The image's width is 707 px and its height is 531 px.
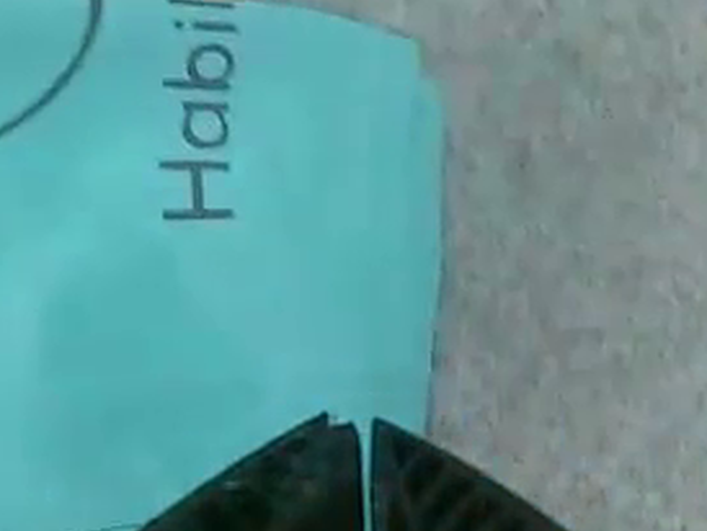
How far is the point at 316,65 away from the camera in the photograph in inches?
12.63

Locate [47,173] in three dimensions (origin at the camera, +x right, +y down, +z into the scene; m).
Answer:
(-0.074, -0.022, 0.294)

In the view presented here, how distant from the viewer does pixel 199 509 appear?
0.116 m

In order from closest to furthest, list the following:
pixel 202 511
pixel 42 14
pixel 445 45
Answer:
pixel 202 511 < pixel 42 14 < pixel 445 45

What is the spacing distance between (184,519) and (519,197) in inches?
10.93

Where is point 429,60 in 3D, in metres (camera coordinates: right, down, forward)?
(0.024, -0.064, 0.365)

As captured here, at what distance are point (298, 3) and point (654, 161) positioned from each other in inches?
5.58

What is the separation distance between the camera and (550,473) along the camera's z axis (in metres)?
0.376

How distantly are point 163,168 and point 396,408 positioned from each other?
9.1 centimetres

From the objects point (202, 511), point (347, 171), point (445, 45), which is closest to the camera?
point (202, 511)

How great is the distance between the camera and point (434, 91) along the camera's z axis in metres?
0.340

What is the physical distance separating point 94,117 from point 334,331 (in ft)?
0.272

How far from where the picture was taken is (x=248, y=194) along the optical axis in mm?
312

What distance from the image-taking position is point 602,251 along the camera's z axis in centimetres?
39.3

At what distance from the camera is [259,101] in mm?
314

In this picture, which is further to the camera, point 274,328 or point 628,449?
point 628,449

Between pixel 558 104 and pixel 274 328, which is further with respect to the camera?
pixel 558 104

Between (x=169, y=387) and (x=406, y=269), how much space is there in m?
0.076

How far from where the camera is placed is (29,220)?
0.292 metres

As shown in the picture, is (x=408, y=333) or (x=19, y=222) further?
(x=408, y=333)

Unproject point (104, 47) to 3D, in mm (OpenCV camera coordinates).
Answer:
(-61, -53, 294)

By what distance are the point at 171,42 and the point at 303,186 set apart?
0.166 ft

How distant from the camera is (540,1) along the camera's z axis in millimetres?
387
